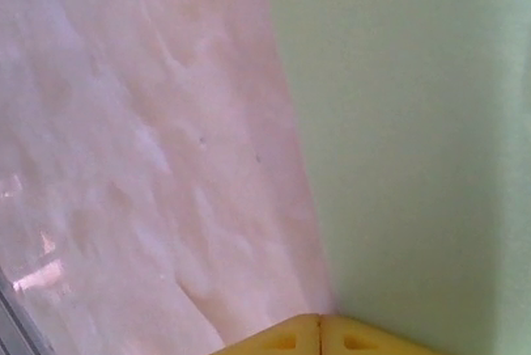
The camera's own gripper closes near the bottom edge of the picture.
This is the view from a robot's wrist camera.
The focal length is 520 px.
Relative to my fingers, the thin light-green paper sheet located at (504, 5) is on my right.
